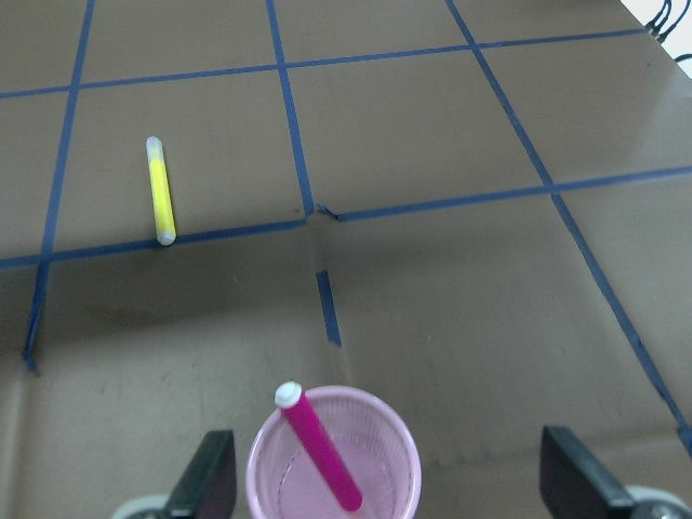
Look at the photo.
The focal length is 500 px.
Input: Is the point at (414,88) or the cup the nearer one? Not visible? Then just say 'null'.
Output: The cup
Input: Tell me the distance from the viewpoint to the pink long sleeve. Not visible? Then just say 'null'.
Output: null
